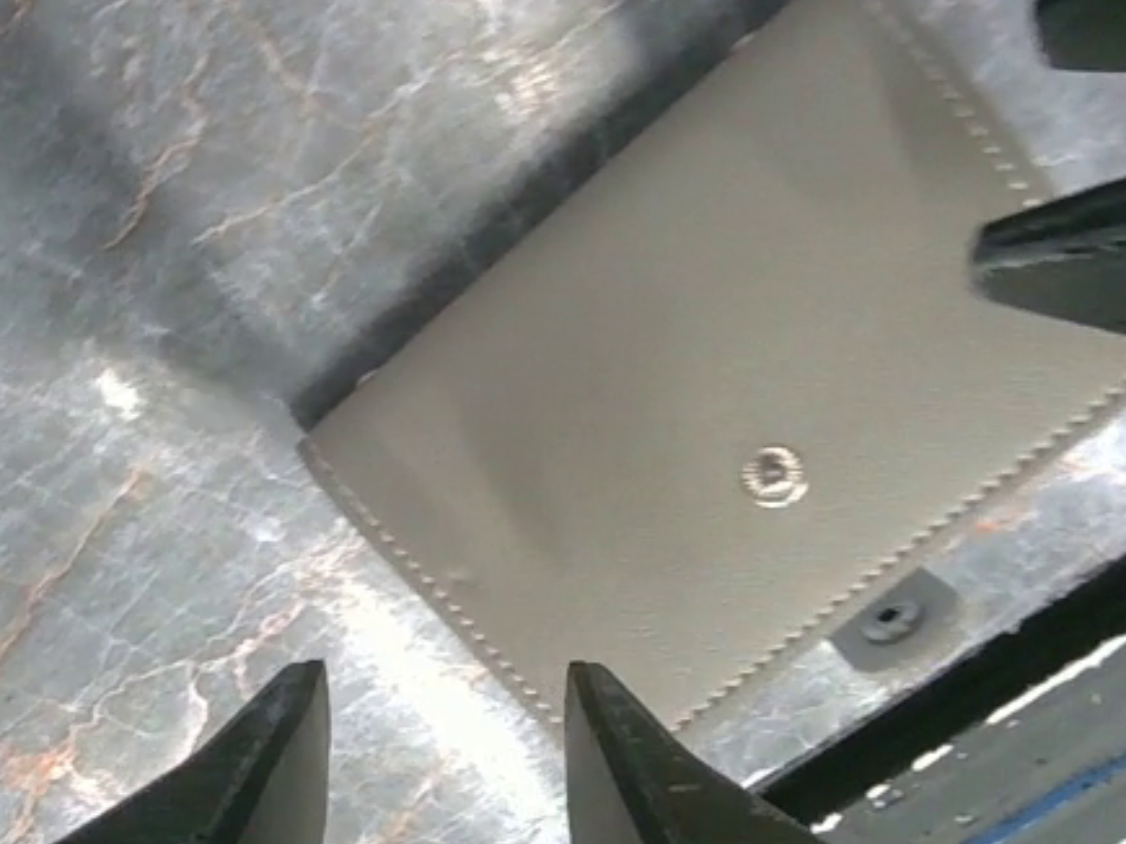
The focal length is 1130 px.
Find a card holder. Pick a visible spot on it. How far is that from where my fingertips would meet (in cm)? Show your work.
Where the fingertips would meet: pixel (445, 687), depth ≈ 14.9 cm
Card holder: pixel (720, 399), depth ≈ 16.2 cm
Forward = object depth − fingertip depth = 16.2 − 14.9 = 1.3 cm
Right of the fingertips ≈ 3.9 cm
Down from the fingertips ≈ -4.0 cm
Straight-line distance = √(forward² + right² + down²) = √(1.3² + 3.9² + (-4.0)²) = 5.7 cm
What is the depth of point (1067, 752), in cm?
32.6
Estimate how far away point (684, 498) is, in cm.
16.6
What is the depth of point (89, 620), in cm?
18.9
